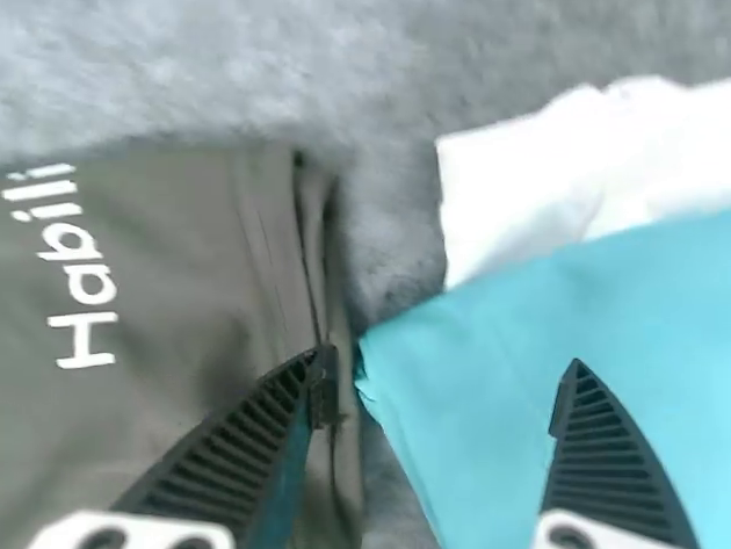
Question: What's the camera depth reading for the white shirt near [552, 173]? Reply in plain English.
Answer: The depth at the white shirt near [552, 173] is 5.8 inches.

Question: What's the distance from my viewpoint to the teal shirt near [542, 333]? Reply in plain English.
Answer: The camera's distance to the teal shirt near [542, 333] comes out to 5.7 inches.

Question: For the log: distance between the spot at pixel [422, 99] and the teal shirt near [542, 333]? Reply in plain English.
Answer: Straight-line distance, the spot at pixel [422, 99] to the teal shirt near [542, 333]: 2.9 inches.

